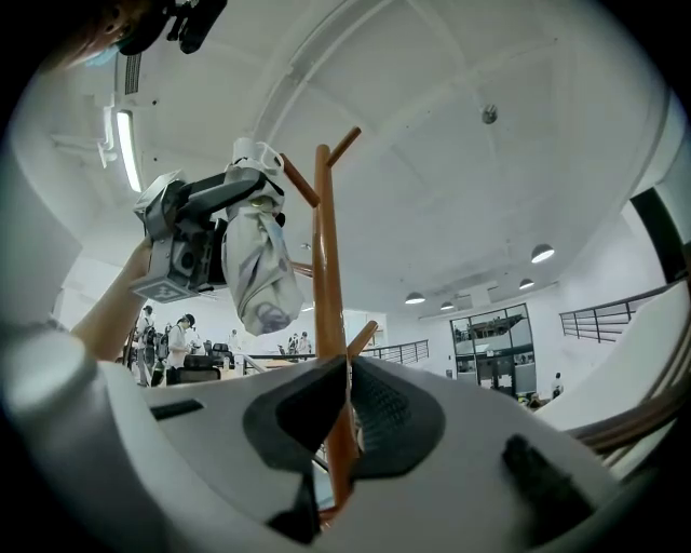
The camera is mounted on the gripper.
**How far away from the viewer does the umbrella near (262, 271) sit?**
128 mm

**How far away from the viewer does pixel (272, 211) sit?**
158 mm

**How far away from the viewer does the pole near (327, 280) sit?**
180 mm

**How far away from the viewer does pixel (294, 375) sit?**
74 mm

**How far away from the viewer does pixel (470, 166) sit?**
2028 mm

